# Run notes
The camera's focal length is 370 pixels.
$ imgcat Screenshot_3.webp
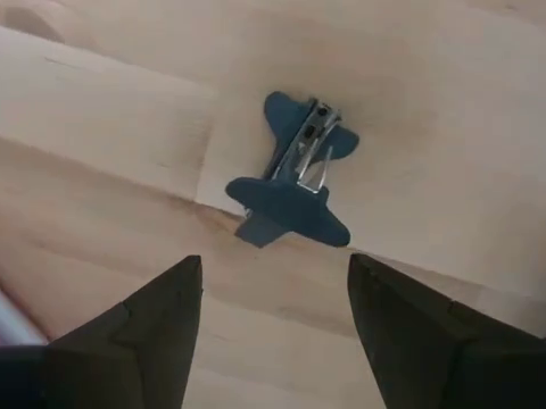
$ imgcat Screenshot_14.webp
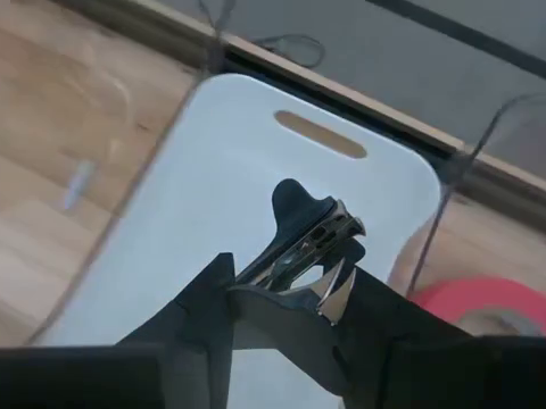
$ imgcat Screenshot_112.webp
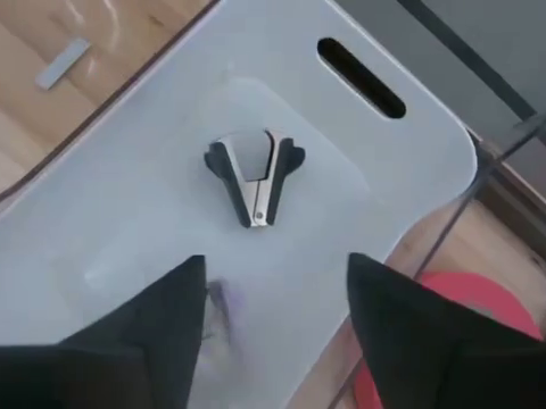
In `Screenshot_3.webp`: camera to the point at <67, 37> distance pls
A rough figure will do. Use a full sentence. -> The depth of the point at <67, 37> is 14 cm.
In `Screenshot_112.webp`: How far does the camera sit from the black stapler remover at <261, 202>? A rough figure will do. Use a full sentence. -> The camera depth at the black stapler remover at <261, 202> is 21 cm.
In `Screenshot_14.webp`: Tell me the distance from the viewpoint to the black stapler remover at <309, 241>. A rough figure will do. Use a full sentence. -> From the look of it, the black stapler remover at <309, 241> is 10 cm from the camera.
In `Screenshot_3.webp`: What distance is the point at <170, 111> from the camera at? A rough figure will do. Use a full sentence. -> The point at <170, 111> is at a depth of 15 cm.
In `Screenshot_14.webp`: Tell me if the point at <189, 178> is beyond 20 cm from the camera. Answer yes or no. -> yes
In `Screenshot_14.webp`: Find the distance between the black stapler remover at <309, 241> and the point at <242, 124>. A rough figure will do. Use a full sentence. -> The real-world distance between the black stapler remover at <309, 241> and the point at <242, 124> is approximately 14 cm.
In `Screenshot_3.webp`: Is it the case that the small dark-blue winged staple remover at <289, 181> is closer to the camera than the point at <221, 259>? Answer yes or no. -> yes
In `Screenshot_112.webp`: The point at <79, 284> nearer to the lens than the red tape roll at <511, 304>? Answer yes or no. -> yes
